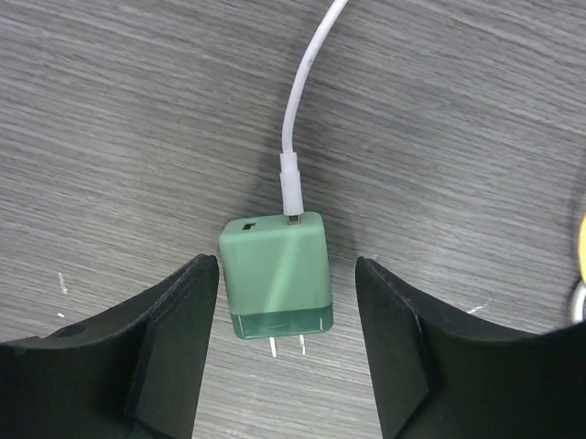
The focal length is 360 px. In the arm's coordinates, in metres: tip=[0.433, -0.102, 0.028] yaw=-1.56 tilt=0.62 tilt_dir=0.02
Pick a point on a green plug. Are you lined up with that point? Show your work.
Green plug: at (276, 264)
Where the gripper would land, going straight down: (285, 265)
Offset right in the image ≈ -0.003 m
Offset up in the image ≈ 0.008 m
Image right, in the arm's axes = (cos(yaw), sin(yaw)) = (cos(-1.56), sin(-1.56)) = (0.011, -1.000)
Image up, in the arm's axes = (-sin(yaw), cos(yaw)) = (1.000, 0.011)
Move = offset right × image right + offset up × image up = -0.003 × (0.011, -1.000) + 0.008 × (1.000, 0.011) = (0.008, 0.003) m
Goal = tip + move = (0.433, -0.102) + (0.008, 0.003) = (0.441, -0.099) m
Distance to move = √(0.008² + 0.003²) = 0.009 m
Lined up (within 0.02 m)? 0.009 < 0.02, so yes
